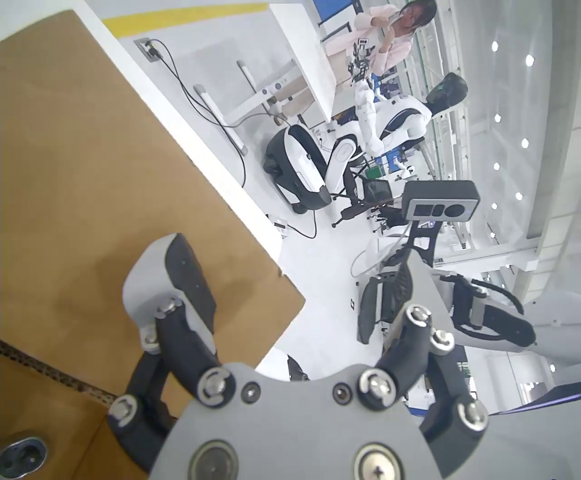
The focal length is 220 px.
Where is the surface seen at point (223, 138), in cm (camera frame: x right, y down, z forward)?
(-49.0, -68.3, 143.8)

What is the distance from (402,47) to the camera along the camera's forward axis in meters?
1.54

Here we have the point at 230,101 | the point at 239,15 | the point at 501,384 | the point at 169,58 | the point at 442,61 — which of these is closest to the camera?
the point at 169,58

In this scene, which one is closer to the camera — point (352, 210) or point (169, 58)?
point (169, 58)

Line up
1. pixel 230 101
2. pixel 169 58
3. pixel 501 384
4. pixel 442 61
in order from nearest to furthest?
pixel 169 58 → pixel 230 101 → pixel 501 384 → pixel 442 61

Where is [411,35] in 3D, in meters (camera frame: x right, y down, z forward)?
(0.847, -1.516, 1.487)

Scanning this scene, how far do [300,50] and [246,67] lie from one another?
0.99 metres

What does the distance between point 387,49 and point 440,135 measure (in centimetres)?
497.8

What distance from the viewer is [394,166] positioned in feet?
16.66

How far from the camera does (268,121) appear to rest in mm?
1992

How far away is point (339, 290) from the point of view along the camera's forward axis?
2.52m

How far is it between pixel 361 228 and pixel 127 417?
400.9 cm

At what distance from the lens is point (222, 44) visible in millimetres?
1680

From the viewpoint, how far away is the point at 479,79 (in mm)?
4749

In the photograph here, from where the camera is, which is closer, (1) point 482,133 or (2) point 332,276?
(2) point 332,276

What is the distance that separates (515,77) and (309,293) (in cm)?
635.6

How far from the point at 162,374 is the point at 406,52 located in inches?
90.25

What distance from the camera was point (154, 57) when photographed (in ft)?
3.65

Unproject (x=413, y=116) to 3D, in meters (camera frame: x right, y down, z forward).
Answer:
(0.735, -0.776, 1.329)

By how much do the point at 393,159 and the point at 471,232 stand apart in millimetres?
2683

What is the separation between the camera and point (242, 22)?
202.5 centimetres

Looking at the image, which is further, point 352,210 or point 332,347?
point 352,210

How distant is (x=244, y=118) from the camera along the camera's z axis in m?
1.69
